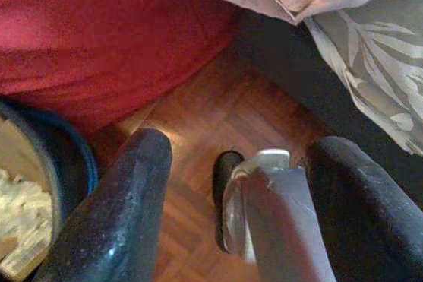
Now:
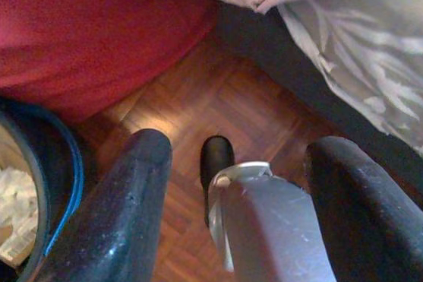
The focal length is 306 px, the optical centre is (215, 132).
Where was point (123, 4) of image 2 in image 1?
[149, 13]
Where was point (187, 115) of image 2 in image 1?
[200, 129]
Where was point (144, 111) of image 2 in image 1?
[157, 124]
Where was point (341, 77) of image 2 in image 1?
[368, 93]
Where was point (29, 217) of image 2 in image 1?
[37, 228]
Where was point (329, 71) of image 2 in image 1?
[356, 86]
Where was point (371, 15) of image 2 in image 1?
[410, 28]
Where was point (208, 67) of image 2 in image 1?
[223, 81]
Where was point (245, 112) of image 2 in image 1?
[259, 128]
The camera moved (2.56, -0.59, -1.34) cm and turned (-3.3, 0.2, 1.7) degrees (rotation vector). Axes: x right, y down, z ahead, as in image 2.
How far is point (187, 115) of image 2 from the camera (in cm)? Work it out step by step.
Match in image 1: (200, 129)
Lens distortion: small
With the camera's turn undone = (200, 129) rotated by (3.3, -0.2, -1.7) degrees = (199, 112)
Shift in x = 199 - 187 = 12 px
Pixels from centre = 199 - 215 = -16 px
Depth = (focal length * move right - pixels from centre * move ahead) / shift = (306 * 2.56 - (-16) * (-1.34)) / 12 = (783.36 - 21.44) / 12 = 761.92 / 12 = 63.5 cm
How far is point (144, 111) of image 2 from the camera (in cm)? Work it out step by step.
Match in image 1: (157, 124)
Lens distortion: small
With the camera's turn undone = (157, 124) rotated by (3.3, -0.2, -1.7) degrees = (155, 108)
Shift in x = 155 - 144 = 11 px
Pixels from centre = 155 - 215 = -60 px
Depth = (focal length * move right - pixels from centre * move ahead) / shift = (306 * 2.56 - (-60) * (-1.34)) / 11 = (783.36 - 80.4) / 11 = 702.96 / 11 = 63.9 cm
